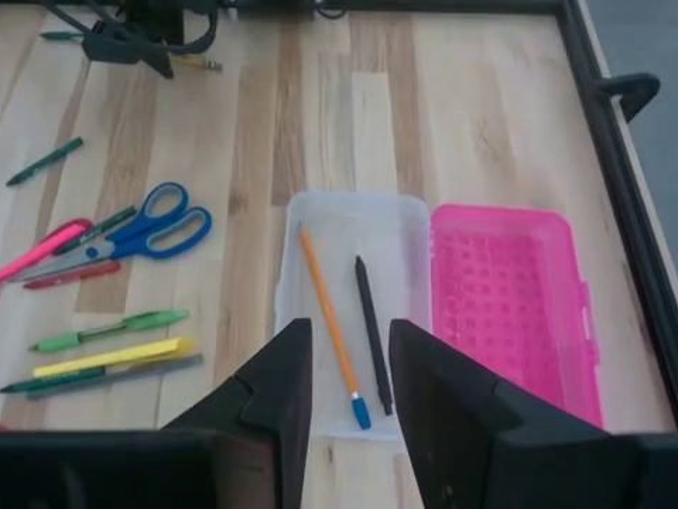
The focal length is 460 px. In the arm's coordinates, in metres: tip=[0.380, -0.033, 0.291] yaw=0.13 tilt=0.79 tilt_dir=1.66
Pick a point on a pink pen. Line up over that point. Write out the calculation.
Pink pen: pixel (67, 232)
Where the gripper would land: (305, 429)
Offset right in the picture ≈ -0.233 m
Offset up in the picture ≈ 0.176 m
Picture right, in the arm's axes = (cos(yaw), sin(yaw)) = (cos(0.13), sin(0.13)) = (0.992, 0.130)
Picture up, in the arm's axes = (-sin(yaw), cos(yaw)) = (-0.130, 0.992)
Move = offset right × picture right + offset up × picture up = -0.233 × (0.992, 0.130) + 0.176 × (-0.130, 0.992) = (-0.254, 0.144) m
New position = tip + move = (0.380, -0.033) + (-0.254, 0.144) = (0.126, 0.111) m
Length of the move = √((-0.254)² + 0.144²) = 0.292 m
Already lined up (within 0.02 m)? 0.292 ≥ 0.02, so no
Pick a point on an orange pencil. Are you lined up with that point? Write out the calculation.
Orange pencil: pixel (360, 412)
Where the gripper would land: (305, 429)
Offset right in the picture ≈ 0.045 m
Offset up in the picture ≈ 0.013 m
Picture right, in the arm's axes = (cos(yaw), sin(yaw)) = (cos(0.13), sin(0.13)) = (0.992, 0.130)
Picture up, in the arm's axes = (-sin(yaw), cos(yaw)) = (-0.130, 0.992)
Move = offset right × picture right + offset up × picture up = 0.045 × (0.992, 0.130) + 0.013 × (-0.130, 0.992) = (0.043, 0.019) m
New position = tip + move = (0.380, -0.033) + (0.043, 0.019) = (0.423, -0.014) m
Length of the move = √(0.043² + 0.019²) = 0.047 m
Lined up (within 0.02 m)? 0.047 ≥ 0.02, so no
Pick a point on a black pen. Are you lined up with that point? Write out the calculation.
Black pen: pixel (360, 267)
Where the gripper would land: (305, 429)
Offset right in the picture ≈ 0.051 m
Offset up in the picture ≈ 0.145 m
Picture right, in the arm's axes = (cos(yaw), sin(yaw)) = (cos(0.13), sin(0.13)) = (0.992, 0.130)
Picture up, in the arm's axes = (-sin(yaw), cos(yaw)) = (-0.130, 0.992)
Move = offset right × picture right + offset up × picture up = 0.051 × (0.992, 0.130) + 0.145 × (-0.130, 0.992) = (0.032, 0.150) m
New position = tip + move = (0.380, -0.033) + (0.032, 0.150) = (0.412, 0.117) m
Length of the move = √(0.032² + 0.150²) = 0.153 m
Lined up (within 0.02 m)? 0.153 ≥ 0.02, so no
